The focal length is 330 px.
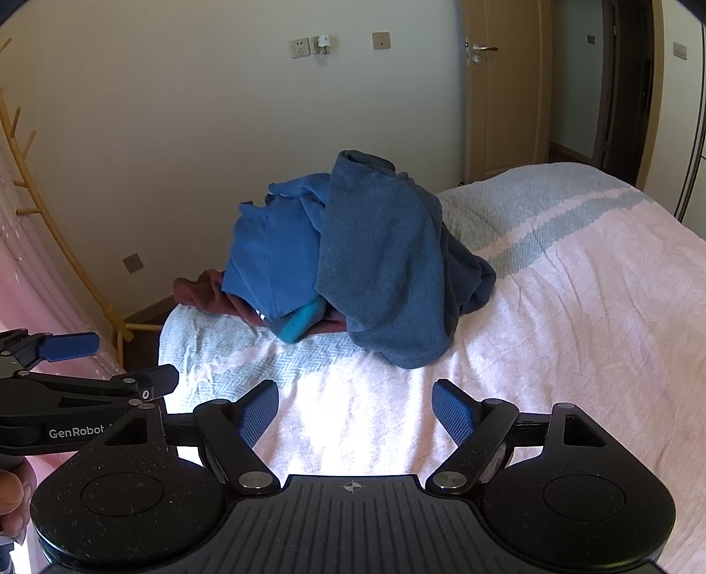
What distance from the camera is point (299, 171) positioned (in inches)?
58.49

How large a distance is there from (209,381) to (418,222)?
416 mm

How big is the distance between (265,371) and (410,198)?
13.97 inches

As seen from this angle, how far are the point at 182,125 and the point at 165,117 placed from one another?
0.090 metres

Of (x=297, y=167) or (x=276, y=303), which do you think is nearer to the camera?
(x=276, y=303)

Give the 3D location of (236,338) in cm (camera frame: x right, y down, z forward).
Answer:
(-21.3, 5.4, 55.1)

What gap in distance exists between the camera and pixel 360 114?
1.403m

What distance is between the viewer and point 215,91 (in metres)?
1.057

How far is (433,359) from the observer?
0.482m

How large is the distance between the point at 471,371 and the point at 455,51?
1.704 metres

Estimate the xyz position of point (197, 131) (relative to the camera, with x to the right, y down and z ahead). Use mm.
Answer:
(-681, -746, 1130)

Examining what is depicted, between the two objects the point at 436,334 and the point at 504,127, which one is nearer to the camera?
the point at 436,334

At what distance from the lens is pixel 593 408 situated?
40.8 cm

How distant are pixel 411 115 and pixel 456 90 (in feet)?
1.063

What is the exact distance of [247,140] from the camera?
126.8 cm

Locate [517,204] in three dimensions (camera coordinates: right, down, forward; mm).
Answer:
(433, -280, 785)

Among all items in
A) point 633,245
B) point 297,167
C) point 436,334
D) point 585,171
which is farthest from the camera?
point 297,167

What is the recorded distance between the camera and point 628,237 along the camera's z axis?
67.9 centimetres

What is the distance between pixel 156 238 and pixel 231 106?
0.693 meters

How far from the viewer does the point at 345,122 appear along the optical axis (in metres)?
1.405

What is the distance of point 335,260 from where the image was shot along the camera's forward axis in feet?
1.497

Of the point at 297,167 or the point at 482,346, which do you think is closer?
the point at 482,346

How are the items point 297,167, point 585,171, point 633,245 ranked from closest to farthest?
point 633,245, point 585,171, point 297,167
